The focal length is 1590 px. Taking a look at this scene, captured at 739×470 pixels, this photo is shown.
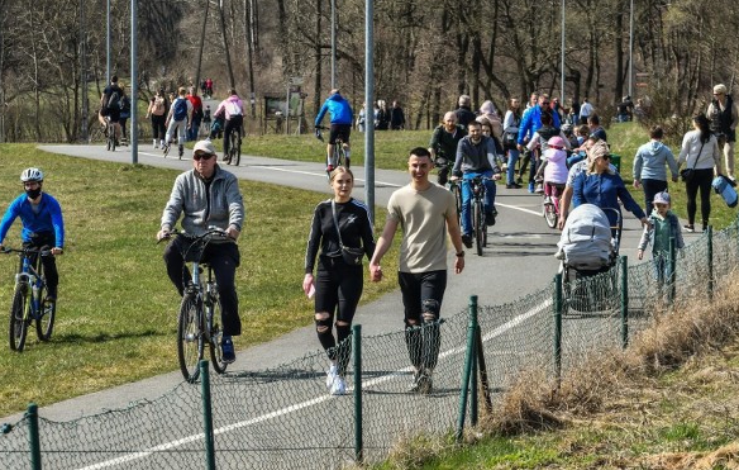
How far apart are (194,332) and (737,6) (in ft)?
182

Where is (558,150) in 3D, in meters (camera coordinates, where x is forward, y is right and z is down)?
(23.48, 2.78, -1.25)

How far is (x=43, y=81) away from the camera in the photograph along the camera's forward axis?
77097 mm

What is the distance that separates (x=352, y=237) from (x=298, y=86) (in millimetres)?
50780

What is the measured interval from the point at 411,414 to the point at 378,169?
84.2 ft

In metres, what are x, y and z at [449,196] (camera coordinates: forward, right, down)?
(12.17, 0.61, -0.29)

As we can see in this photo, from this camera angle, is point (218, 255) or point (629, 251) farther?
point (629, 251)

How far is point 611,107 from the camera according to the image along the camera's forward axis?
61456 mm

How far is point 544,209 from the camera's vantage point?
81.4ft

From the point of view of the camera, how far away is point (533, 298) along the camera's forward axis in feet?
44.1

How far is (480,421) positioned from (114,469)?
2570 mm

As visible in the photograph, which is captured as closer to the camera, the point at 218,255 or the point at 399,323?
the point at 218,255

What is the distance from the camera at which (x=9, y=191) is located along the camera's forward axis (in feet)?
105

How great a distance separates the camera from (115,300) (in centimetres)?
1862

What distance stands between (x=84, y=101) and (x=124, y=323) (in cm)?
4975

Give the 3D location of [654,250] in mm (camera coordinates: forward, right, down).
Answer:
(16669, 2980, 159)

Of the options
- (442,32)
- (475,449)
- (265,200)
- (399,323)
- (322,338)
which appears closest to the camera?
(475,449)

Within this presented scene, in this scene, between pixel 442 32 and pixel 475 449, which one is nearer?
pixel 475 449

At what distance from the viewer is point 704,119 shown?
2306 centimetres

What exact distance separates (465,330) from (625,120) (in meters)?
54.3

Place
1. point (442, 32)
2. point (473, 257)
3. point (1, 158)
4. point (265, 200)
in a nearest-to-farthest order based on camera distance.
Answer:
point (473, 257), point (265, 200), point (1, 158), point (442, 32)

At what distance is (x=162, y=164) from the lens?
3629 cm

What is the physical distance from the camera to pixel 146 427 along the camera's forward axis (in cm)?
1073
